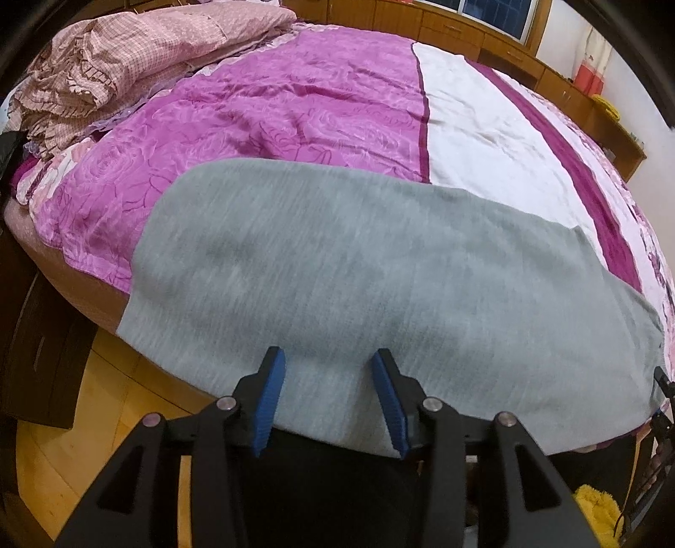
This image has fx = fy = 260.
1. Of pixel <125, 146> and pixel <484, 439>, which sits deeper in the scene?
pixel <125, 146>
2. Of pixel <119, 245> and pixel <418, 410>, which sits deeper in the scene?
pixel <119, 245>
3. Of pixel <381, 371> and pixel <397, 71>, which sits deeper in the scene?
pixel <397, 71>
4. What's the straight distance from pixel <418, 410> over to pixel <381, 371>? (Unit: centimeters) Roughly is fine. Don't use digits.
three centimetres
